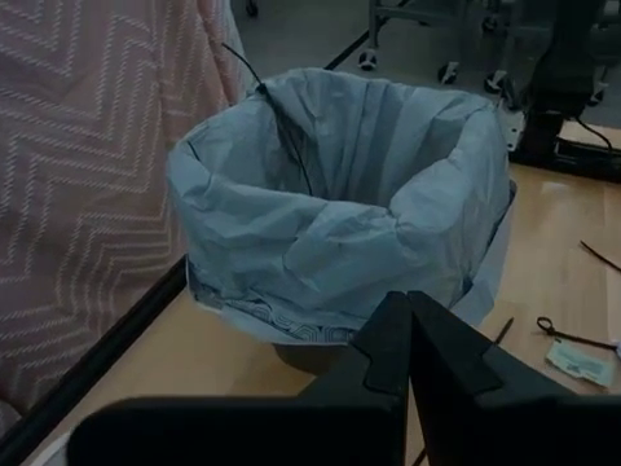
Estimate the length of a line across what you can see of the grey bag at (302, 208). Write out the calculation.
Physical size ≈ 21.3 cm
Edges: (183, 226), (508, 179)
Size in the image = sqrt((508 - 183)^2 + (226 - 179)^2) = 328 px
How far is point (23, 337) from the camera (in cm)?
90.2
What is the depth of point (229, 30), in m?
1.337
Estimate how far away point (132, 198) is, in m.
1.126
